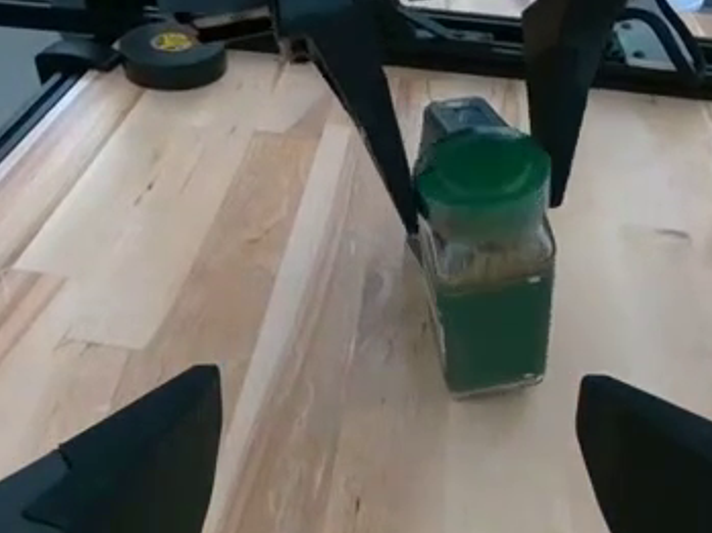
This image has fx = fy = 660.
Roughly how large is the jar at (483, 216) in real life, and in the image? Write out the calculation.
Physical size ≈ 12.4 cm
Endpoints: (477, 99), (492, 389)
Size in the image = √((492 − 477)² + (389 − 99)²) = 290 px
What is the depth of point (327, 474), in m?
0.26
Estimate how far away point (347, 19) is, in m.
0.19
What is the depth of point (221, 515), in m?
0.24
